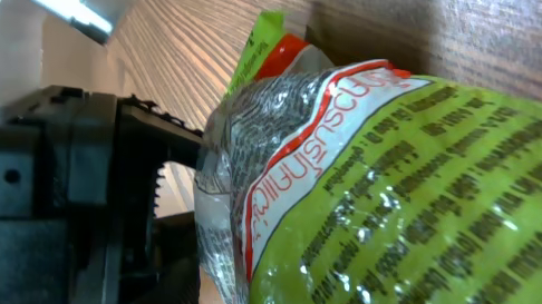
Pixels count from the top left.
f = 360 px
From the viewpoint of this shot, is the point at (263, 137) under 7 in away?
Yes.

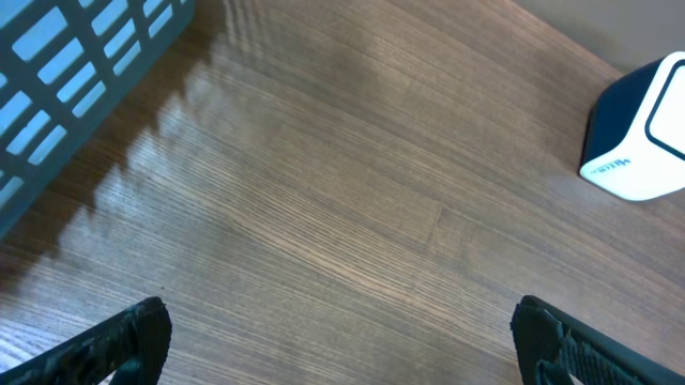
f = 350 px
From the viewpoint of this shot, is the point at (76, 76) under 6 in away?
No.

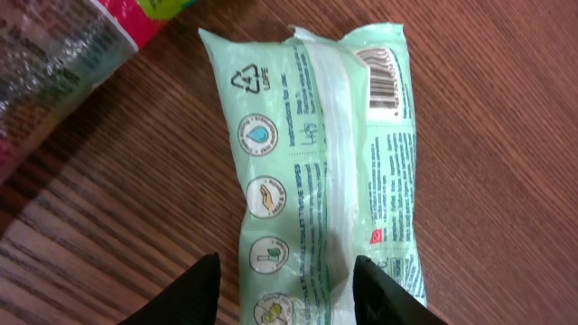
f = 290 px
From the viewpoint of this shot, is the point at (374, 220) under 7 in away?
Yes.

